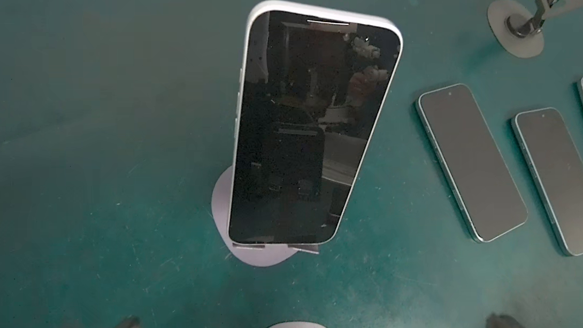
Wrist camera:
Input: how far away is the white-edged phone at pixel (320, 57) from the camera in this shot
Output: About 15.9 centimeters.
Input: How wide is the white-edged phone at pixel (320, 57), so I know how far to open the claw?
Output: It's about 6.9 centimeters across.
